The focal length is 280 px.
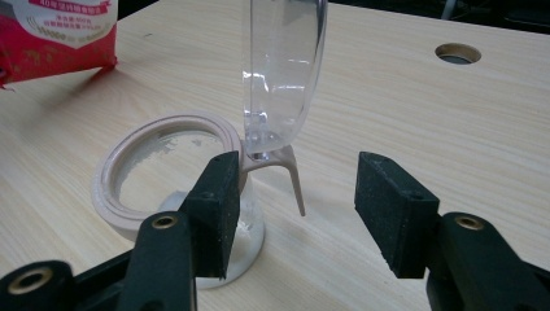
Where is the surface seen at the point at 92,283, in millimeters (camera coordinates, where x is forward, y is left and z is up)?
(61, 40, -28)

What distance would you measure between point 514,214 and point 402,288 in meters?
0.105

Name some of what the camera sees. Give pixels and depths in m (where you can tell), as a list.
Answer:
- hinge clip (289, 158): 0.153 m
- hinged clear lid (282, 71)

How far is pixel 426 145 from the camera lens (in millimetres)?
254

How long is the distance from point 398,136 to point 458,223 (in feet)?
0.702

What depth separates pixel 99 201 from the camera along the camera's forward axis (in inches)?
5.31

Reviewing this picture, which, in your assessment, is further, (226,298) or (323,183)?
(323,183)

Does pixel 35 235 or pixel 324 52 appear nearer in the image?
pixel 35 235

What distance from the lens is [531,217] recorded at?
0.202m

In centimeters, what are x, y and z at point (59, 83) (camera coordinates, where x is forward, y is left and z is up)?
(39.7, 30.6, 10.2)

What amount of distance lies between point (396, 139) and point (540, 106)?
14.7 cm

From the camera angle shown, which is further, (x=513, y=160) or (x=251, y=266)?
(x=513, y=160)

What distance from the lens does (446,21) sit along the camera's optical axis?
1.303 feet

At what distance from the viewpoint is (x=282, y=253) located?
0.668ft

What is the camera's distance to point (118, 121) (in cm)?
32.5

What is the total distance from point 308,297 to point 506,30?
42.2 cm

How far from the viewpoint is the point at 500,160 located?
0.236 m

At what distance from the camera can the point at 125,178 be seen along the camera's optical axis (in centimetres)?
15.6
